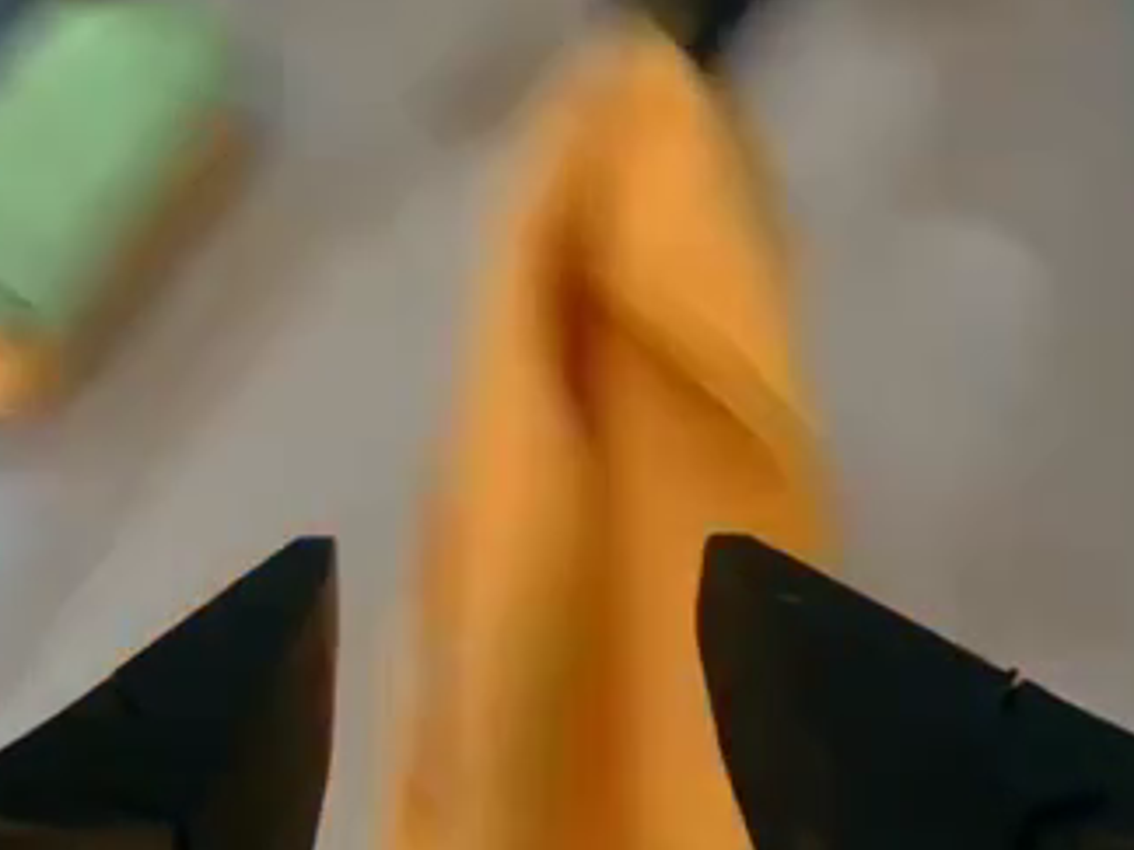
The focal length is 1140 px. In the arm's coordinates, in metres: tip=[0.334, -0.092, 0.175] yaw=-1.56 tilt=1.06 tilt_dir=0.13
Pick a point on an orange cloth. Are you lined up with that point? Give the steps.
Orange cloth: at (561, 515)
Spot straight below the gripper: below the image
Gap right in the image ≈ 0.004 m
Gap up in the image ≈ 0.028 m
Image right, in the arm's axes = (cos(yaw), sin(yaw)) = (cos(-1.56), sin(-1.56)) = (0.011, -1.000)
Image up, in the arm's axes = (-sin(yaw), cos(yaw)) = (1.000, 0.011)
Move = gap right * image right + gap up * image up = 0.004 * (0.011, -1.000) + 0.028 * (1.000, 0.011) = (0.028, -0.004) m
New position = tip + move = (0.334, -0.092) + (0.028, -0.004) = (0.362, -0.096) m
Length of the move = sqrt(0.028^2 + (-0.004)^2) = 0.028 m
Lined up (within 0.02 m)? 0.028 >= 0.02, so no
